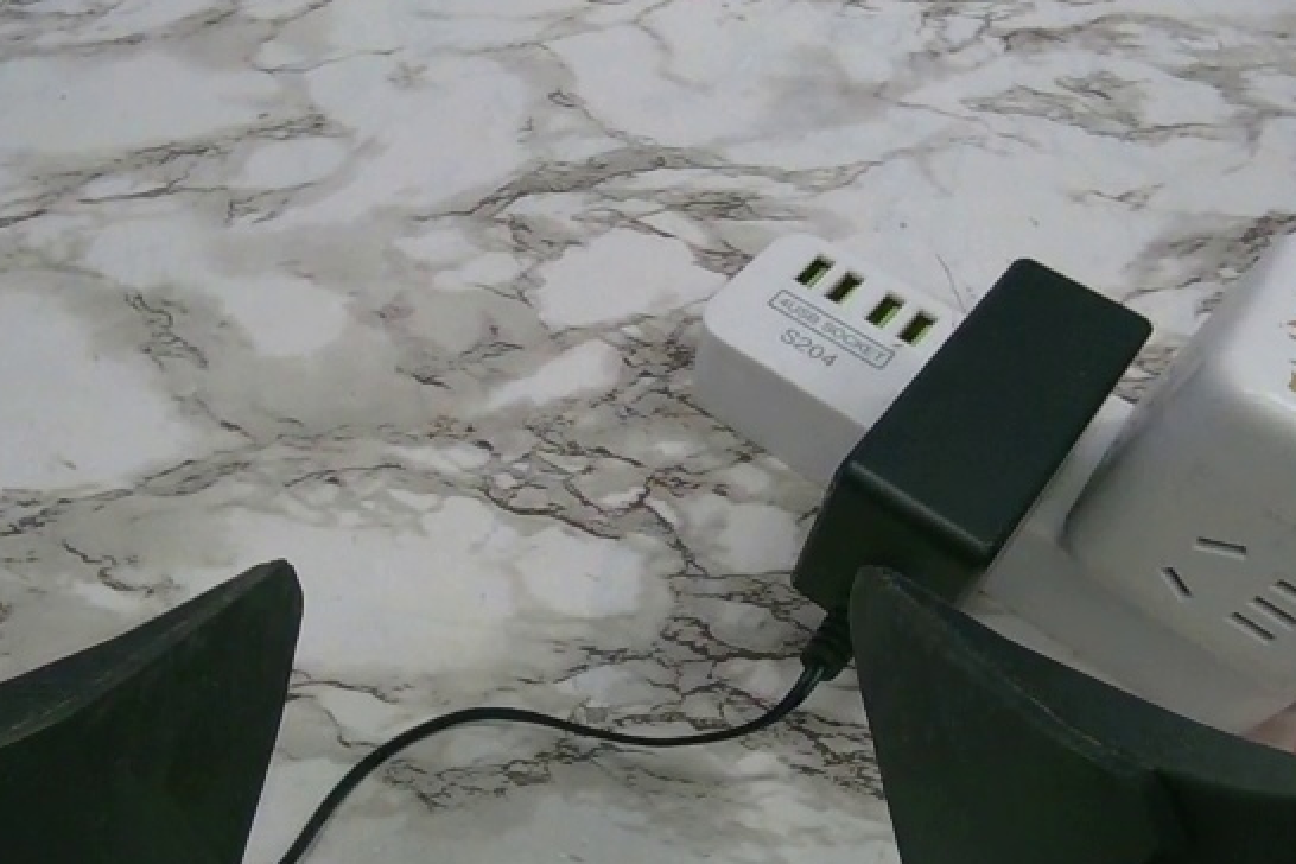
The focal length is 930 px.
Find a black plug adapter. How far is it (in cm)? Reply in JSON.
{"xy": [953, 466], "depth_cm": 16.2}
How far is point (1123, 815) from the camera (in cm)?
7.1
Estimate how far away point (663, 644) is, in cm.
22.0
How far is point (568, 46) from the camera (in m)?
0.361
